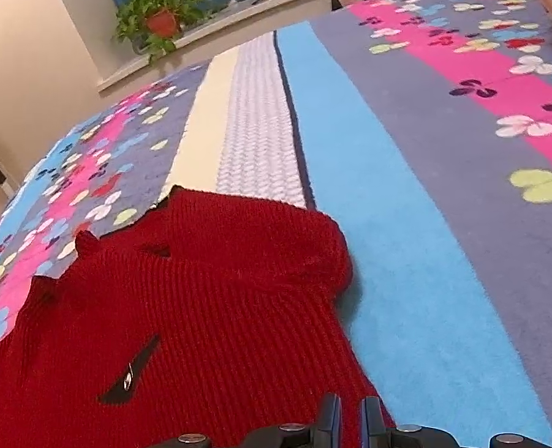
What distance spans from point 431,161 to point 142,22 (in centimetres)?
186.2

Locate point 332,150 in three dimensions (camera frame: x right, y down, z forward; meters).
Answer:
(0.063, -0.085, 0.518)

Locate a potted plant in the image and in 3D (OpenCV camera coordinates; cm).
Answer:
(160, 14), at (-54.3, -95.3, 188.8)

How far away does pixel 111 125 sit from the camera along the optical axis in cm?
117.4

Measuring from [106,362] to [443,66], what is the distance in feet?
1.967

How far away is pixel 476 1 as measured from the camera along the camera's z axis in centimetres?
93.6

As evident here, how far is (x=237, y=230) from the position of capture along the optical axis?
1.264 ft

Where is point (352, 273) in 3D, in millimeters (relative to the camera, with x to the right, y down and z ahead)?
(51, 33, 304)

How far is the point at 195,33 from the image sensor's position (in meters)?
1.777

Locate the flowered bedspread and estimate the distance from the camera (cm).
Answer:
[539,268], 26.5 cm

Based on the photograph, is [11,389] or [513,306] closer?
[513,306]

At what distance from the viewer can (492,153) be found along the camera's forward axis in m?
0.399

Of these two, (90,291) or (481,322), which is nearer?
(481,322)

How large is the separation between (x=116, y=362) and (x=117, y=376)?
15 millimetres

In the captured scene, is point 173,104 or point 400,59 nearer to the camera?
point 400,59

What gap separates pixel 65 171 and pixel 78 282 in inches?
27.36

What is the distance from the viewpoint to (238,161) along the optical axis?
0.598 metres

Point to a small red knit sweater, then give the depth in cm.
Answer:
(160,330), 32.9 cm

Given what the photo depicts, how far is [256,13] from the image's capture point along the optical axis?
5.762ft

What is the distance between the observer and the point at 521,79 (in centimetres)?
52.1
